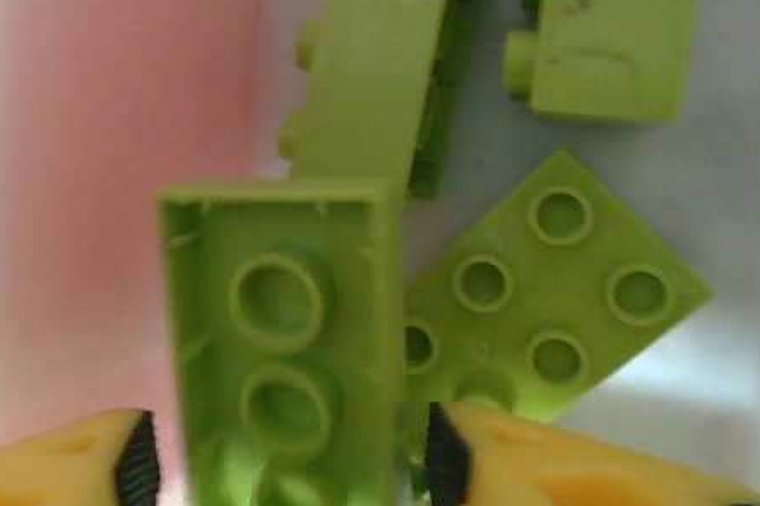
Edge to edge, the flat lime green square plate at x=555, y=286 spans 1.2 inches.
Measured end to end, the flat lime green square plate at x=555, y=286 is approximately 1.7 inches.
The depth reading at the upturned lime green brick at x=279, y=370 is 3.5 inches.
